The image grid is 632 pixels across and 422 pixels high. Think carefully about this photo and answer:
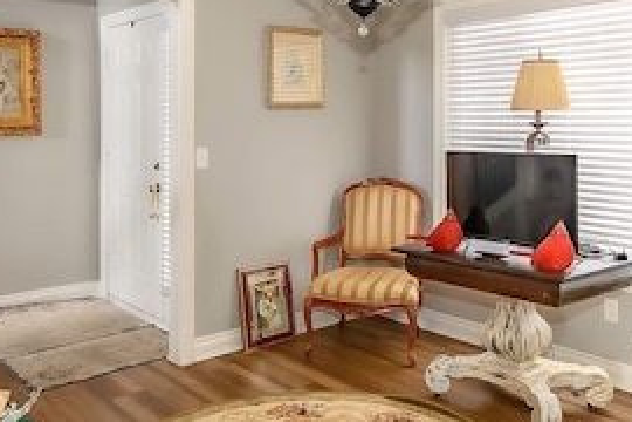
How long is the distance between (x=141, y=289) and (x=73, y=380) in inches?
59.0

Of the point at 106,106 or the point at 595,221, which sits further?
the point at 106,106

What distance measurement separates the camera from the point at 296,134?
4761 millimetres

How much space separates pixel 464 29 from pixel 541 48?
596 mm

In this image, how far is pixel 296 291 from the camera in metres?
4.84

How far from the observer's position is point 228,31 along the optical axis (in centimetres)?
440

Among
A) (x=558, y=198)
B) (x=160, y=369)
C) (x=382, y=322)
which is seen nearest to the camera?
(x=558, y=198)

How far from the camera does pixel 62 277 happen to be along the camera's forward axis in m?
5.89

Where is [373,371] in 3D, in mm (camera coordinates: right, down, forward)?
(337, 935, 4132)

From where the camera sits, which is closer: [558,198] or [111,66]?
[558,198]

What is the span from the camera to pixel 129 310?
559 centimetres

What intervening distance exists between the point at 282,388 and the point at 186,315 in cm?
78

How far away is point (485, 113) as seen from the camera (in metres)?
4.52

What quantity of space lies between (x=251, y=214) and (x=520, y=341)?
6.18ft

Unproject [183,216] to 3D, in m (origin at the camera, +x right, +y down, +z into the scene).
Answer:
(-0.76, 0.04, 4.24)

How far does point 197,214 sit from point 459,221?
5.04 ft

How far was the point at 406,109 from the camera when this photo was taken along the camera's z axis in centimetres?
495

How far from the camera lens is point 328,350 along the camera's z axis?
14.9 feet

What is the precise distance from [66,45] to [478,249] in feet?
12.3

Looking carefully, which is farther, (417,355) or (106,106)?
(106,106)

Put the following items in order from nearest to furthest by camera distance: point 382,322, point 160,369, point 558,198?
point 558,198
point 160,369
point 382,322

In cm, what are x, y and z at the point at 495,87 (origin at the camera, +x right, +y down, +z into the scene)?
(110, -74, 445)

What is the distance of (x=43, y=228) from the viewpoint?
227 inches
